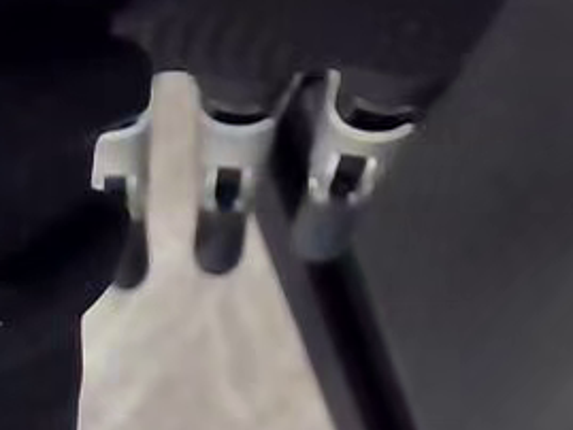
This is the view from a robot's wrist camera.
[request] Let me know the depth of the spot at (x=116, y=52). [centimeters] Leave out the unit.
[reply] 6.5
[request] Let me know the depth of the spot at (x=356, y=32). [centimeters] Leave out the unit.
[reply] 9.1
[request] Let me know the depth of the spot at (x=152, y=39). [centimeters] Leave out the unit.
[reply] 8.5
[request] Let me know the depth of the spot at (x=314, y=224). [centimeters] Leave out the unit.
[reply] 18.1
